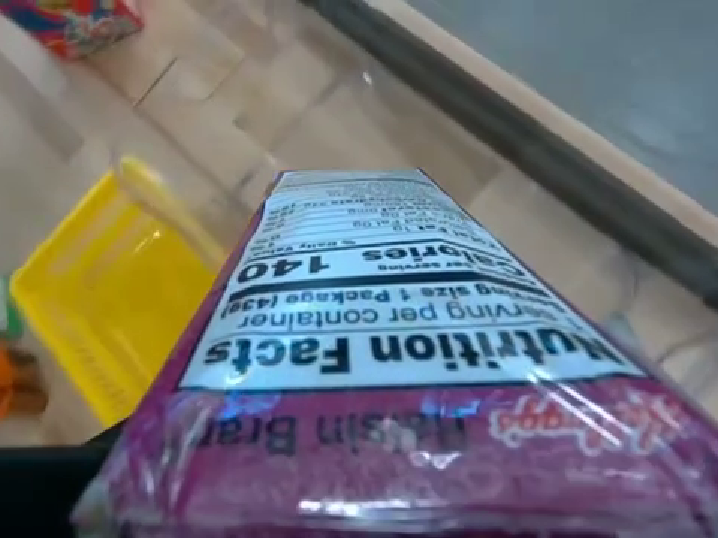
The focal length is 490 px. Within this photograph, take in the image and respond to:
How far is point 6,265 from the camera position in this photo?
1.147 ft

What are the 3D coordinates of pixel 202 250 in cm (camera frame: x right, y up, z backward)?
(-10.3, 1.2, -31.3)

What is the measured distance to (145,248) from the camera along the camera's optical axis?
1.076 feet

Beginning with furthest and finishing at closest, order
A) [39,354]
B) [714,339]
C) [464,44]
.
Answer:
[39,354] > [464,44] > [714,339]

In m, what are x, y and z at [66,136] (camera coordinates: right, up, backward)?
(-0.228, 0.103, -0.360)

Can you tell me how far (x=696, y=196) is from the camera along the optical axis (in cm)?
26.9

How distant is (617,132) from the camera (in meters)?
0.28

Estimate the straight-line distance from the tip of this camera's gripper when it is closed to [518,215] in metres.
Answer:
0.21

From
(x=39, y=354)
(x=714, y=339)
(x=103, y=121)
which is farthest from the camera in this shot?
(x=103, y=121)

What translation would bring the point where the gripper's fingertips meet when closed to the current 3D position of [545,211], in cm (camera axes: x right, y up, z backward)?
(10.6, 5.2, -18.2)

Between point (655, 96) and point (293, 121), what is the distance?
0.22m

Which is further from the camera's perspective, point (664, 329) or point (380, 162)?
point (380, 162)

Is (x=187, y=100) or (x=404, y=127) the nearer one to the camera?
(x=404, y=127)

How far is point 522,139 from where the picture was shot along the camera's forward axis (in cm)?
28.7

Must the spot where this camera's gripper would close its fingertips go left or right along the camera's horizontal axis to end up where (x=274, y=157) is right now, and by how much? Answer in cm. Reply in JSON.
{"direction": "left", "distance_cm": 5.9}

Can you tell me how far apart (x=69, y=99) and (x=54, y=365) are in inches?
8.15

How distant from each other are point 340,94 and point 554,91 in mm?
131

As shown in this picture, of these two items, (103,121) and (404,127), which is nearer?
(404,127)

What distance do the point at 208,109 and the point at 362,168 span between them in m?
0.12

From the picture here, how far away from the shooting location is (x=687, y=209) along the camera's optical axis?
26.4 cm

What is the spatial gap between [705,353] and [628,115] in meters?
0.13

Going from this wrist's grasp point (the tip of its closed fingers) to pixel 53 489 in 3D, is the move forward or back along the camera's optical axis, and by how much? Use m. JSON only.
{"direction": "back", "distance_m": 0.077}

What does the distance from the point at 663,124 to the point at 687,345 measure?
4.76 inches

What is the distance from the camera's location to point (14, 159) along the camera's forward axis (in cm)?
36.5

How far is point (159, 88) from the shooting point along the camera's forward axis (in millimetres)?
352

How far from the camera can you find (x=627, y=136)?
0.28 metres

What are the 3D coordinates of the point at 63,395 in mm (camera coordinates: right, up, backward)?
(-207, -89, -324)
